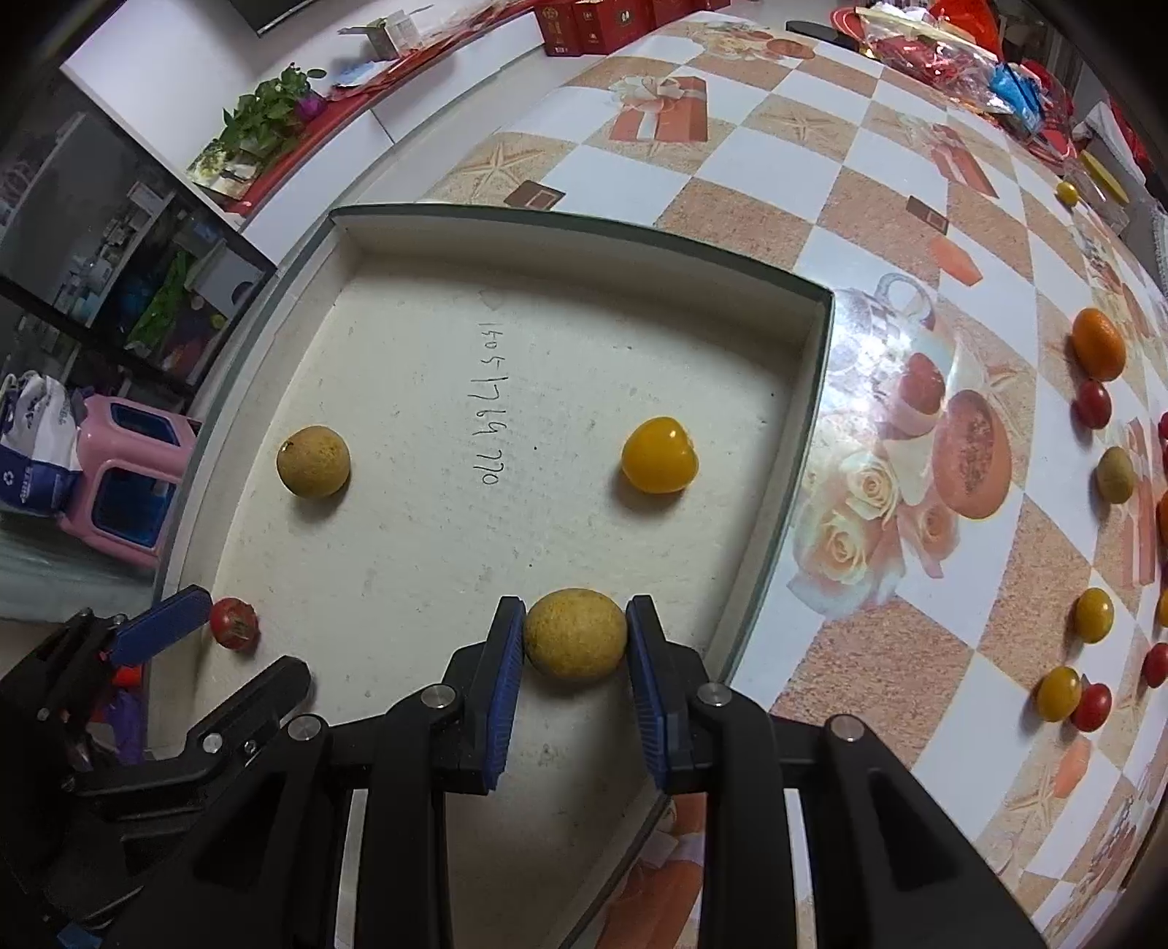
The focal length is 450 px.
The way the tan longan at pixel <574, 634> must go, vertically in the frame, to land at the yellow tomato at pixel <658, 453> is up.
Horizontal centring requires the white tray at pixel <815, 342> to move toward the left.
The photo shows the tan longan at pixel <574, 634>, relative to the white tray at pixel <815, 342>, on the left.
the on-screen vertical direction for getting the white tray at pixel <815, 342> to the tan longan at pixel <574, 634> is down
